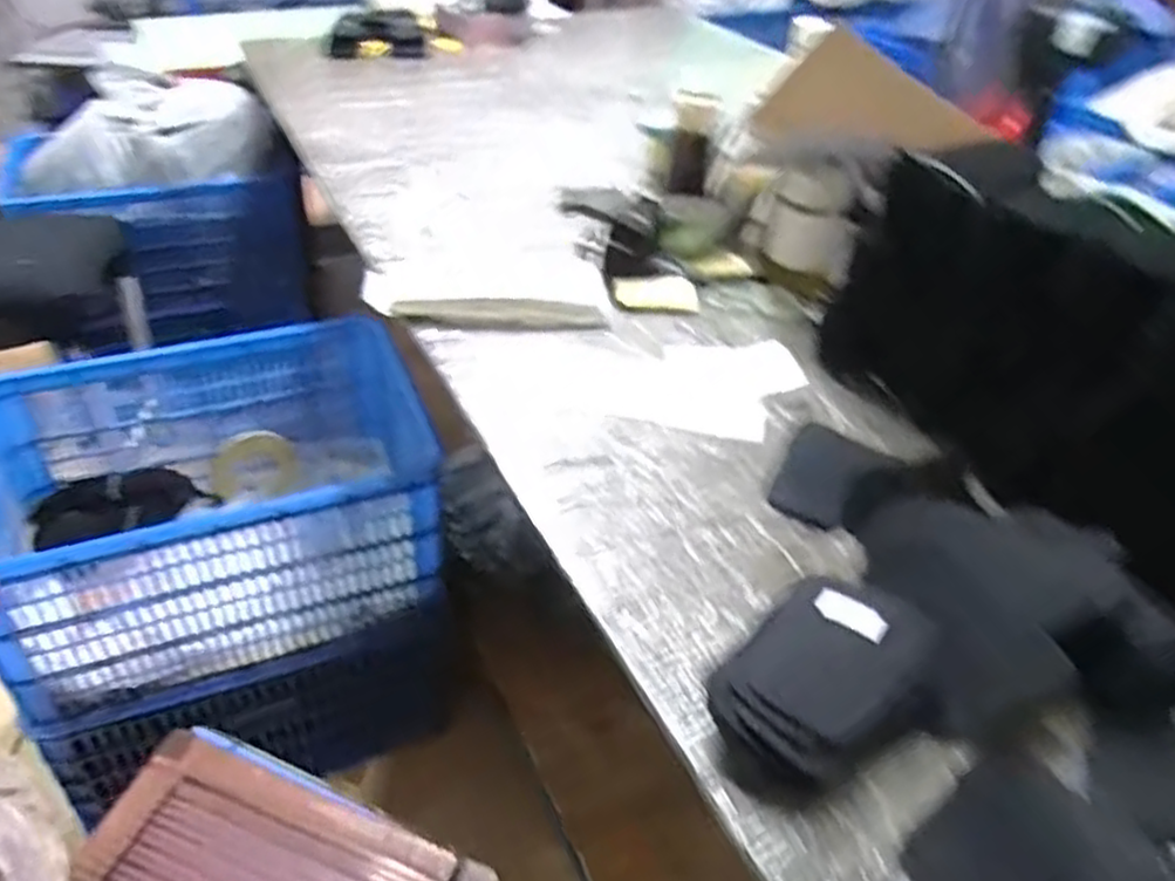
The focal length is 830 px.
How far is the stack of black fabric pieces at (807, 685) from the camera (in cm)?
59.5
